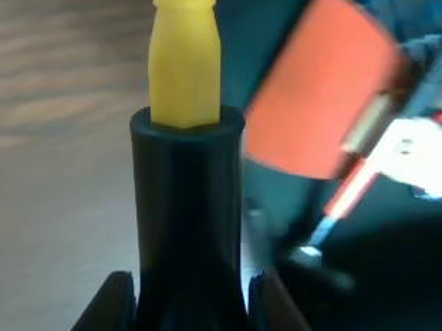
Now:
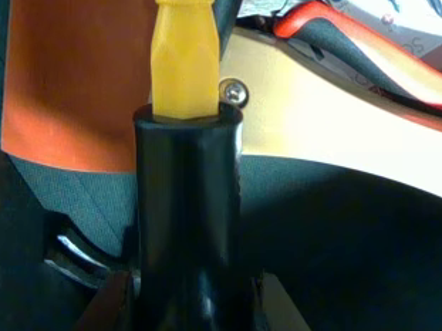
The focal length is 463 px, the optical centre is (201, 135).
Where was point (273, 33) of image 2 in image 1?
[436, 119]
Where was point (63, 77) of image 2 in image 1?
[299, 112]
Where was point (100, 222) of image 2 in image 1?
[276, 211]
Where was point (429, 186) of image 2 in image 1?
out of view
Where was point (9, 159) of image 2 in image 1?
[233, 154]
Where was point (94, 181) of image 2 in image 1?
[281, 182]
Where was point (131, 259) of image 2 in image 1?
[288, 241]
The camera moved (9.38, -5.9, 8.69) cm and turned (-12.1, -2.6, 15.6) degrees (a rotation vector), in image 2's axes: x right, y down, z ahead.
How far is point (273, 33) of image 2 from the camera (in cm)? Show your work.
Same point in image 1: (436, 119)
Lens distortion: small
Without the rotation = (436, 119) rotated by (12.1, 2.6, -15.6) degrees = (447, -53)
Disparity in x = 447 - 273 = 174 px
Pixels from centre = 447 - 201 = 246 px
Depth = (focal length * move right - pixels from centre * move ahead) / disparity = (463 * 9.38 - 246 * 8.69) / 174 = (4342.94 - 2137.74) / 174 = 2205.2 / 174 = 12.7 cm
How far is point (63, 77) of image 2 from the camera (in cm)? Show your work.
Same point in image 1: (299, 112)
Lens distortion: small
Without the rotation = (299, 112) rotated by (12.1, 2.6, -15.6) degrees = (301, -18)
Disparity in x = 301 - 63 = 238 px
Pixels from centre = 301 - 201 = 100 px
Depth = (focal length * move right - pixels from centre * move ahead) / disparity = (463 * 9.38 - 100 * 8.69) / 238 = (4342.94 - 869) / 238 = 3473.94 / 238 = 14.6 cm
